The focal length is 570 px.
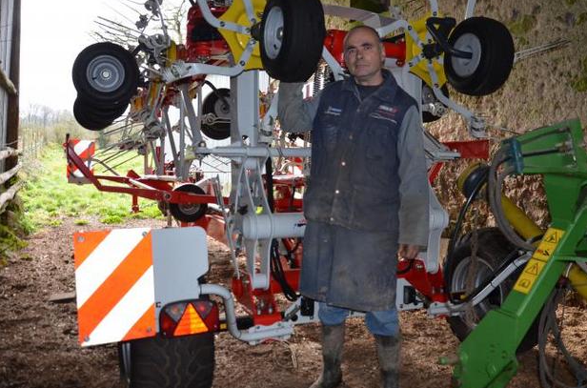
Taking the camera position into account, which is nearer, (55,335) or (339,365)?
(339,365)

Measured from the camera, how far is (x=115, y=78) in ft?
11.9

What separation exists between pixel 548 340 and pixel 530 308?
230cm

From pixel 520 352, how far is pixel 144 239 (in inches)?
101

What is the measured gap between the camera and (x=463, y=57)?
3536mm

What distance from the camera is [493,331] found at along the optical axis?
2447mm

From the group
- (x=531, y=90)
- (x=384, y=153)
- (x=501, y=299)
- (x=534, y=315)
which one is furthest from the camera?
(x=531, y=90)

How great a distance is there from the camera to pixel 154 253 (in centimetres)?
278

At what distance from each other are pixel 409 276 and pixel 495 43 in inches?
61.2

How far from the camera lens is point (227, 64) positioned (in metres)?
5.34

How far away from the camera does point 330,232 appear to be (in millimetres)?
3139

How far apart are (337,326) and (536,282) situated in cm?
129

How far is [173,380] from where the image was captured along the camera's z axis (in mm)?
2877

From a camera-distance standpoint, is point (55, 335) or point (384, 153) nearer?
point (384, 153)

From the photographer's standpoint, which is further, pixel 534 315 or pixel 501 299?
pixel 501 299

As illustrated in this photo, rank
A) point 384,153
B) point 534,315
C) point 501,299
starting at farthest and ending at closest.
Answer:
point 501,299
point 384,153
point 534,315

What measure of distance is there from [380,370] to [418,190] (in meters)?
1.11

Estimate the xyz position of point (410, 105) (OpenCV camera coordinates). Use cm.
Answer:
(63, -48, 308)

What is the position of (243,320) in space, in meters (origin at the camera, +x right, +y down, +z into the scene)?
(-0.29, 0.73, 3.28)

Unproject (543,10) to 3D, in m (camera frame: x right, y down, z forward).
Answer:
(2.40, -1.76, 5.43)

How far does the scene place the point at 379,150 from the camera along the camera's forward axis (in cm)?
302

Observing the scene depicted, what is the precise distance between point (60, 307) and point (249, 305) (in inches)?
97.3

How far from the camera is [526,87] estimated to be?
5.67 meters
